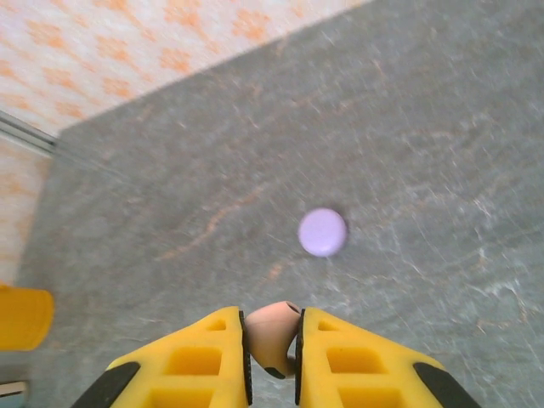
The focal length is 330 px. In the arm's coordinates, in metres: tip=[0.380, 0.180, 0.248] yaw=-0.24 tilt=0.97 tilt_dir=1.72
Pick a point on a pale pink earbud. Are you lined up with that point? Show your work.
Pale pink earbud: pixel (273, 325)
Spot straight below the gripper: (276, 326)
Gap right in the picture ~ 0.003 m
Gap up in the picture ~ 0.000 m
Picture right, in the arm's axes = (cos(yaw), sin(yaw)) = (cos(-0.24), sin(-0.24)) = (0.971, -0.238)
Picture up, in the arm's axes = (-sin(yaw), cos(yaw)) = (0.238, 0.971)
Move = gap right * picture right + gap up * picture up = 0.003 * (0.971, -0.238) + 0.000 * (0.238, 0.971) = (0.003, -0.001) m
Goal = tip + move = (0.380, 0.180) + (0.003, -0.001) = (0.383, 0.179) m
Length of the move = sqrt(0.003**2 + (-0.001)**2) = 0.003 m
Lined up (within 0.02 m)? 0.003 < 0.02, so yes
